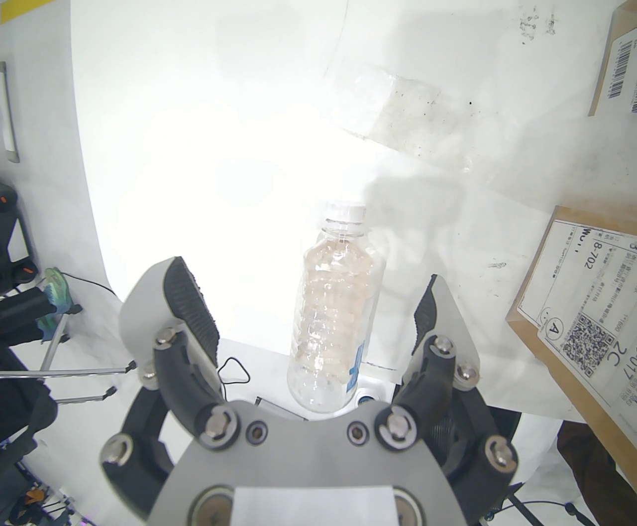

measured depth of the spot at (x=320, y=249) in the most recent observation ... 18.8cm
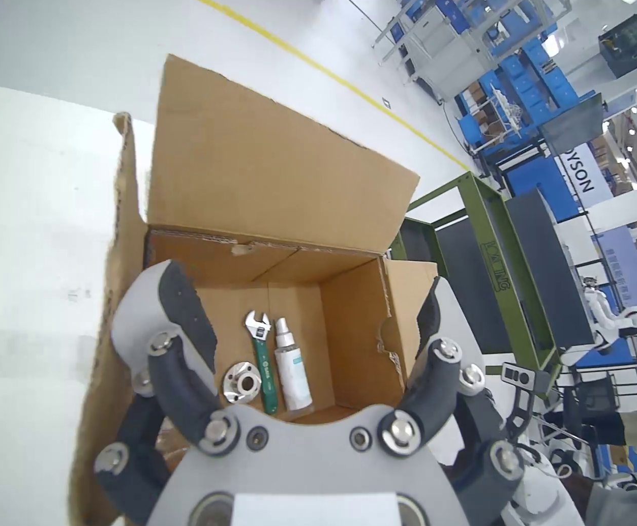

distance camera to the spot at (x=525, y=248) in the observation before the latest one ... 18.0cm
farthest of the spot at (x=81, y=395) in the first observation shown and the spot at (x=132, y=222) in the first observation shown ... the spot at (x=81, y=395) in the first observation shown
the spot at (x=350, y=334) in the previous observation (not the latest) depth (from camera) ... 18.7cm
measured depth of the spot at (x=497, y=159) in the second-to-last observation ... 16.5cm
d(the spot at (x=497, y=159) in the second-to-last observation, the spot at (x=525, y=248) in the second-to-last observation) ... 7.4cm
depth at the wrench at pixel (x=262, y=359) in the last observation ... 35.6cm
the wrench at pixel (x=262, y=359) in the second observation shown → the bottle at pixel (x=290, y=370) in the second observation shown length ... 4.7cm
